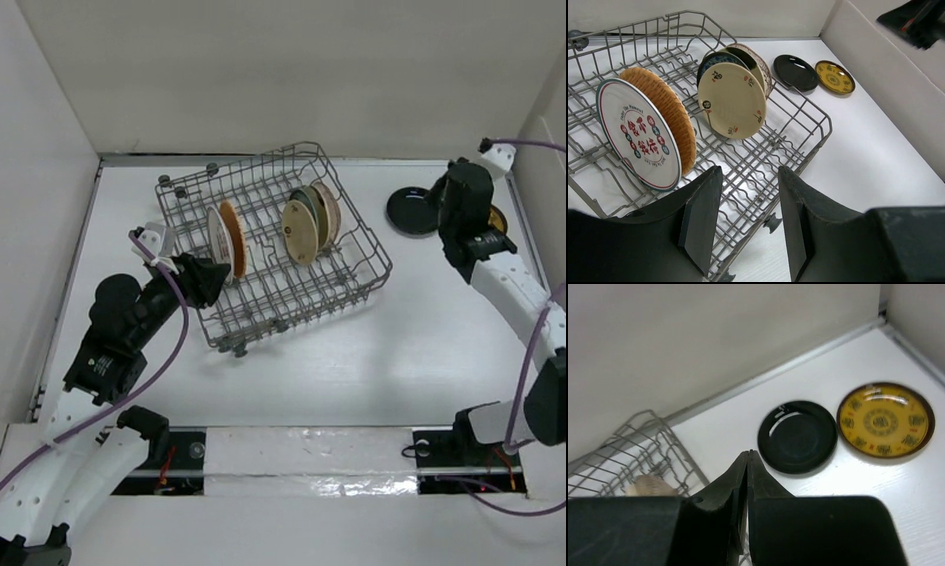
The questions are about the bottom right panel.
[INFO] fingertips → the yellow patterned plate at pixel (885, 423): 0.323 m
[INFO] jaw tips to the glossy black plate at pixel (797, 436) forward along the approach axis: 0.176 m
